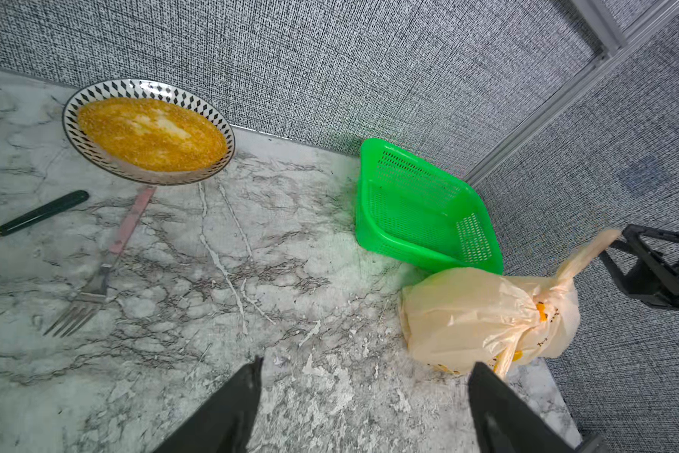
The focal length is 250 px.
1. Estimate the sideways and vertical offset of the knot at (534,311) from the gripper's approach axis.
Right by 22.7 centimeters, down by 14.7 centimeters.
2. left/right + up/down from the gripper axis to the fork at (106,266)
Left by 30.7 centimeters, down by 8.5 centimeters.
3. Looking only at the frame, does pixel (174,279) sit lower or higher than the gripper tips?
Higher.
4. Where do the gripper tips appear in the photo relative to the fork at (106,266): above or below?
Below.
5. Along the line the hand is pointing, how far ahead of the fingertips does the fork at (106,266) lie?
19.3 centimeters.
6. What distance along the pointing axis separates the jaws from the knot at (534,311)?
18.5 centimeters.
